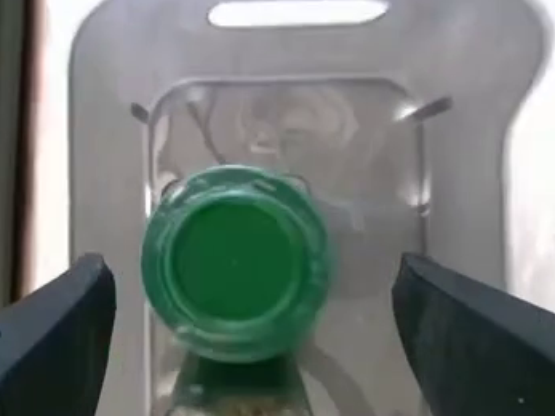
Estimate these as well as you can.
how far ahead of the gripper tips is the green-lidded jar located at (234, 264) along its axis The green-lidded jar located at (234, 264): 0.3 in.
